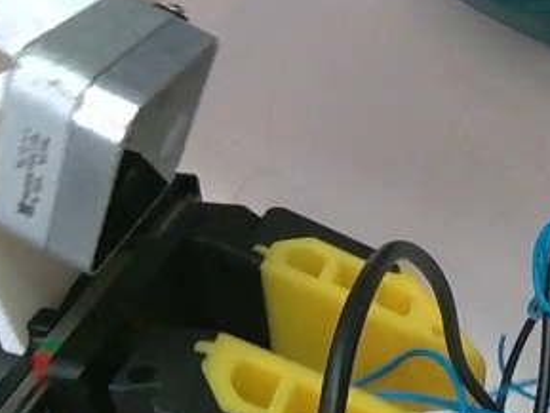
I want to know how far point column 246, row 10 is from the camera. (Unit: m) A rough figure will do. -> 0.56 m
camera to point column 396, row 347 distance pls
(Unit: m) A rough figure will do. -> 0.18 m
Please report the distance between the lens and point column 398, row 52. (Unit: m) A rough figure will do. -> 0.46 m
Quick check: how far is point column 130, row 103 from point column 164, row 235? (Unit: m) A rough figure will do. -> 0.06 m
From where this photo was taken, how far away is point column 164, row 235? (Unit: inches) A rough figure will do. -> 7 in
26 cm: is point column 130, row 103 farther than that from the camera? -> no
